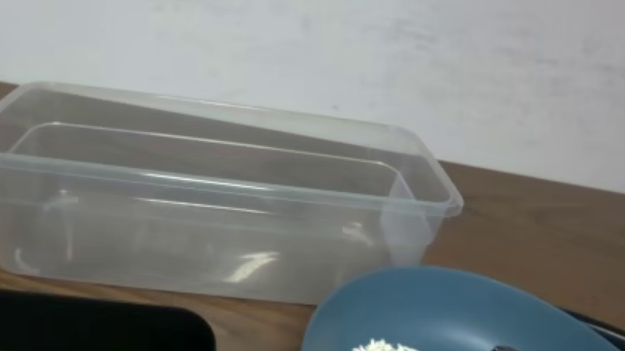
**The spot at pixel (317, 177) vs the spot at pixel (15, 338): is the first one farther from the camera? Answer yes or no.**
yes

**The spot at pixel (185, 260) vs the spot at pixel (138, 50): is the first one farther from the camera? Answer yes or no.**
no

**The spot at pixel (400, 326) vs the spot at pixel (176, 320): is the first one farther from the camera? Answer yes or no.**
yes

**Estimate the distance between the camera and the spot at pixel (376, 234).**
roughly 32.6 centimetres

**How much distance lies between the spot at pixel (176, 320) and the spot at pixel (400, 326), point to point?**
roughly 14.9 centimetres

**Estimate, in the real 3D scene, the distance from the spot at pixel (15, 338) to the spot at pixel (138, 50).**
roughly 40.3 centimetres

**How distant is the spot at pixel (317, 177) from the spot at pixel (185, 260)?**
roughly 15.4 centimetres

